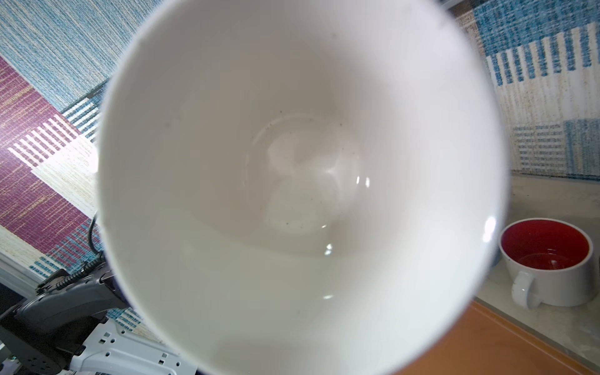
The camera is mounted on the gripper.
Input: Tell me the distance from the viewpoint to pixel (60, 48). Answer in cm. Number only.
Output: 51.0
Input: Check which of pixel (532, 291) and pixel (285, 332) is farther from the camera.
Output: pixel (532, 291)
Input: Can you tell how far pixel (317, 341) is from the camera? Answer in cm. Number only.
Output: 6.6
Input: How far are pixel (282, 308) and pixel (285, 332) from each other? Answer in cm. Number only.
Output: 0.7
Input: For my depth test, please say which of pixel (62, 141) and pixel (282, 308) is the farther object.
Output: pixel (62, 141)
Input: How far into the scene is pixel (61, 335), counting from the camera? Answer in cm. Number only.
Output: 31.2
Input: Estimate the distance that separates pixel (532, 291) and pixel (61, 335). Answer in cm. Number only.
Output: 67.1
